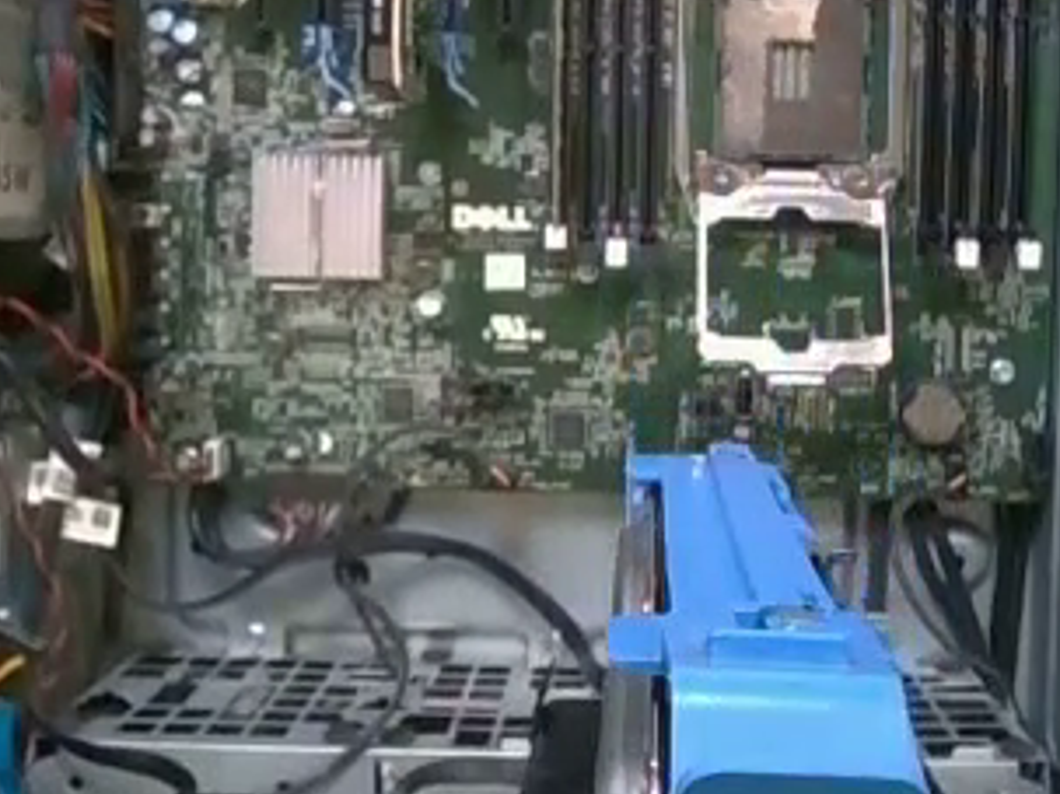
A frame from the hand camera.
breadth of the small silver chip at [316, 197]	4.4 centimetres.
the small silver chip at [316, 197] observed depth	46.5 centimetres.
